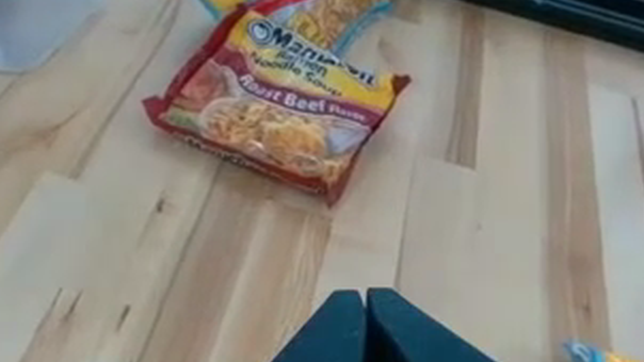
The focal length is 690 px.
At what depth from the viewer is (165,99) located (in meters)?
0.44

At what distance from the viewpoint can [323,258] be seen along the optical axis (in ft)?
1.35

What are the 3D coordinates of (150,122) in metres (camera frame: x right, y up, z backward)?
(-0.110, 0.037, -0.439)

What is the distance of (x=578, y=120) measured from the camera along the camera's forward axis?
22.06 inches

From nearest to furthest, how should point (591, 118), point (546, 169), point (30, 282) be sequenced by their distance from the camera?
point (30, 282) < point (546, 169) < point (591, 118)

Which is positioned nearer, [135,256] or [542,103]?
[135,256]

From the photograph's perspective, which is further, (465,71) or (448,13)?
(448,13)

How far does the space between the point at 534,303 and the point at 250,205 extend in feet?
0.60

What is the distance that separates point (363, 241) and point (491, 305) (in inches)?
3.35

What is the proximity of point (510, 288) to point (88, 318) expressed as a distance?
248mm

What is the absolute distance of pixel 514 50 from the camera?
0.61 m

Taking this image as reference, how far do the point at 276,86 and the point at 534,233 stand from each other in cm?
19.6

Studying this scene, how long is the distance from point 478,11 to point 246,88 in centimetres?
28.9

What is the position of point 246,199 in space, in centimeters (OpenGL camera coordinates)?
(-4.8, -1.2, -43.1)

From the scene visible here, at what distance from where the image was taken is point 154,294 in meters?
0.37

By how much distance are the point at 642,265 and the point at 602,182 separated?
0.07 m

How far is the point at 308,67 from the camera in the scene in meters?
0.47

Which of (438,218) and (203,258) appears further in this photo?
(438,218)

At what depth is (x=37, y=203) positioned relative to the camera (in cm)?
39.6

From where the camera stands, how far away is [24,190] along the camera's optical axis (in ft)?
1.31

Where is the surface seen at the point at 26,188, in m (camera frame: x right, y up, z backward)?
(-0.175, -0.004, -0.401)

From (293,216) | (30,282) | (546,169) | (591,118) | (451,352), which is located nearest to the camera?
(451,352)

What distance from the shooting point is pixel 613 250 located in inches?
18.40
